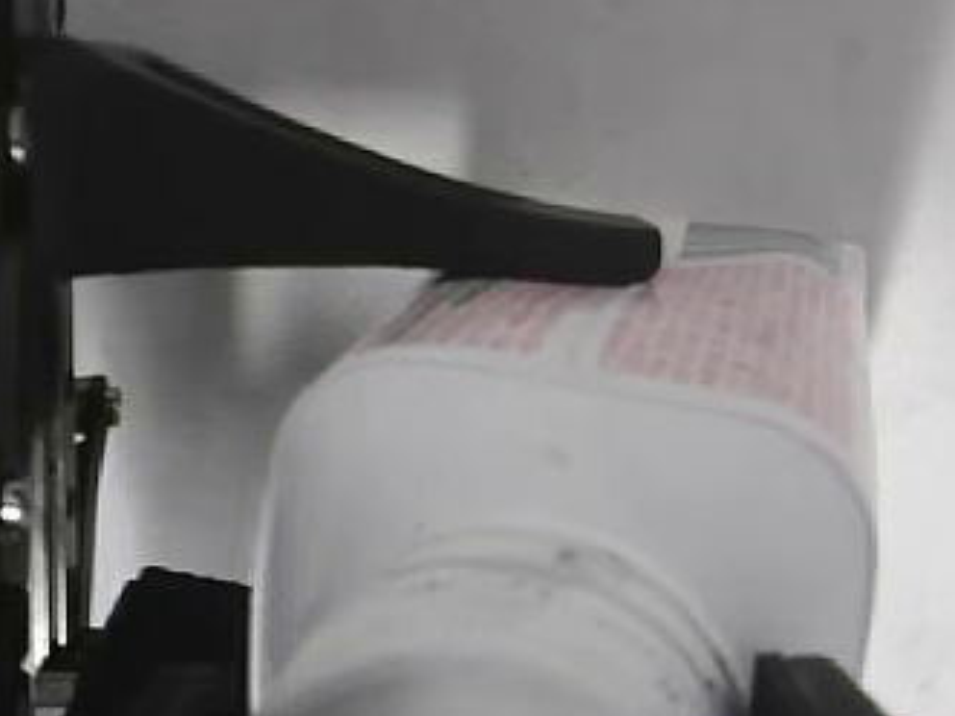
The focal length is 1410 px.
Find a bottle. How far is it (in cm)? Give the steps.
Location: (558, 506)
Endpoints: (256, 611), (752, 666)
Apparent span = √((752 − 256)² + (666 − 611)²) = 499 px
True span ≈ 4.5 cm
Distance from the camera = focal length × true span ÷ apparent span = 1410 × 4.5 ÷ 499 = 12.7 cm
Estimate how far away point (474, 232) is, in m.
0.158
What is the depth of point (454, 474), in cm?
11.8
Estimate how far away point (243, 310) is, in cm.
23.4
